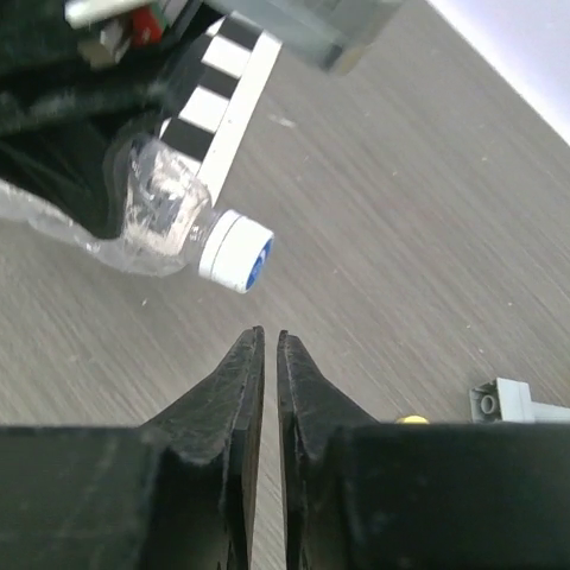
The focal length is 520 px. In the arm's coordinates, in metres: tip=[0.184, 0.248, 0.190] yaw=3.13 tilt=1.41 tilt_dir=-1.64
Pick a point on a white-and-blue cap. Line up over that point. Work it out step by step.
White-and-blue cap: pixel (239, 242)
Where the gripper would land: (173, 460)
Error right in the picture ≈ -0.002 m
Error up in the picture ≈ 0.057 m
Picture right, in the arm's axes = (cos(yaw), sin(yaw)) = (cos(3.13), sin(3.13)) = (-1.000, 0.012)
Picture up, in the arm's axes = (-sin(yaw), cos(yaw)) = (-0.012, -1.000)
Move = error right × picture right + error up × picture up = -0.002 × (-1.000, 0.012) + 0.057 × (-0.012, -1.000) = (0.001, -0.057) m
Goal = tip + move = (0.184, 0.248) + (0.001, -0.057) = (0.185, 0.191) m
Distance to move = √(0.001² + (-0.057)²) = 0.057 m
Already lined up (within 0.02 m)? 0.057 ≥ 0.02, so no
